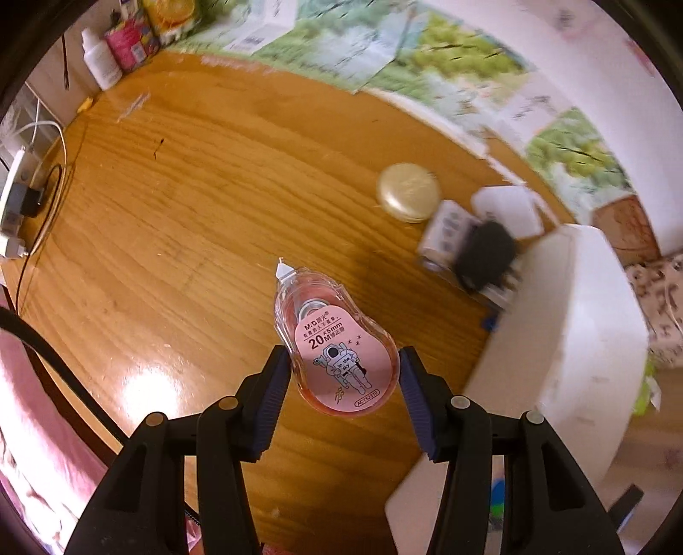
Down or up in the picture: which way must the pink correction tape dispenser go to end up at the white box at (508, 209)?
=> Up.
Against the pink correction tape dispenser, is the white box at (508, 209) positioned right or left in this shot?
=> Right.
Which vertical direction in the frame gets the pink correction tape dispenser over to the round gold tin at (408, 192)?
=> Up.
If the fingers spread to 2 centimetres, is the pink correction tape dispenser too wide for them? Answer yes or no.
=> Yes.
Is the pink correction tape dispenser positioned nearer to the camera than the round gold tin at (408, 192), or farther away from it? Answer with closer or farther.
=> Closer.
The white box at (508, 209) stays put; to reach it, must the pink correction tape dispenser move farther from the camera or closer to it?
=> Farther.
